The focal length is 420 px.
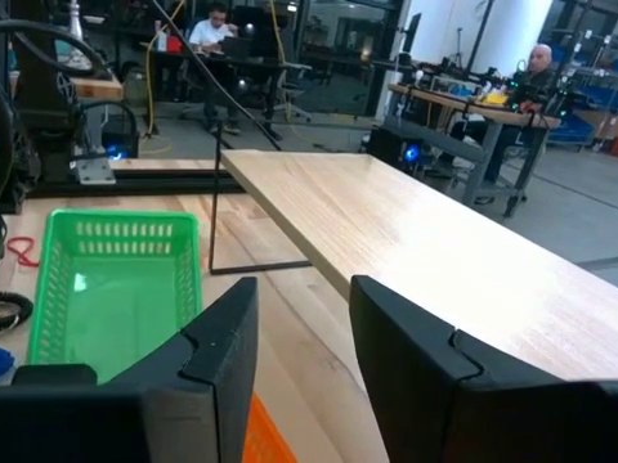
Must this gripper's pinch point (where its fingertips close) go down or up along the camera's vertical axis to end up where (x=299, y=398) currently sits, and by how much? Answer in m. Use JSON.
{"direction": "down", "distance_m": 0.119}

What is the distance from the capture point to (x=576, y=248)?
3075 mm

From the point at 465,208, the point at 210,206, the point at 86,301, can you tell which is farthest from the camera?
the point at 210,206

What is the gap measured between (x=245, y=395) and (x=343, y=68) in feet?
15.393

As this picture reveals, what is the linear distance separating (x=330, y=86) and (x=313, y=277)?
425.4 cm

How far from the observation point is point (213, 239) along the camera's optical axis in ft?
1.551

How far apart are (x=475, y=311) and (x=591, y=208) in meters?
4.484

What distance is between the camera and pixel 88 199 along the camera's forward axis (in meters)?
0.597

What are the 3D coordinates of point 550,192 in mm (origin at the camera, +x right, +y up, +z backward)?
(2318, 380, -4238)

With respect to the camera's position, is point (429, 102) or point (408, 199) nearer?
point (408, 199)

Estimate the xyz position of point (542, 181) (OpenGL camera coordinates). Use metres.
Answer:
(2.386, 0.510, -4.501)

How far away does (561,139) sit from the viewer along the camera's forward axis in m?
5.032

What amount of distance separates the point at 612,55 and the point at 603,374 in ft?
18.560

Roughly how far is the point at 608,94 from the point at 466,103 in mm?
2973

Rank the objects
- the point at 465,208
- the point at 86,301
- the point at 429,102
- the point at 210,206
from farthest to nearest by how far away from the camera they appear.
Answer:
1. the point at 429,102
2. the point at 210,206
3. the point at 465,208
4. the point at 86,301

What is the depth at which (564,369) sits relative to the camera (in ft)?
0.684

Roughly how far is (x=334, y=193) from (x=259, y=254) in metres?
0.205

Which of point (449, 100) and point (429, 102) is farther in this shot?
point (429, 102)

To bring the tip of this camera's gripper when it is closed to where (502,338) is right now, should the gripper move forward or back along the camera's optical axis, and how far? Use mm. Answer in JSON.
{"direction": "forward", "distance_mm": 112}

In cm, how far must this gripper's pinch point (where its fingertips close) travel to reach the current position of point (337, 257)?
15.9

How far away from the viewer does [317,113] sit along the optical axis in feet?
14.895

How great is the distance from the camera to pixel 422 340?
0.239ft

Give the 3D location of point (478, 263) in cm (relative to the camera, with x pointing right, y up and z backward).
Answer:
(11.6, -2.2, -30.1)

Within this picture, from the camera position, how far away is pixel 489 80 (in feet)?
10.106

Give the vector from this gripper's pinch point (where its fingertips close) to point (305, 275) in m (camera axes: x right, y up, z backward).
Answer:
(-0.006, -0.037, -0.414)

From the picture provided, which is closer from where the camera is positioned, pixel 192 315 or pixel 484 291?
pixel 484 291

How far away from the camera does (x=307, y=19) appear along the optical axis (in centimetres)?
410.5
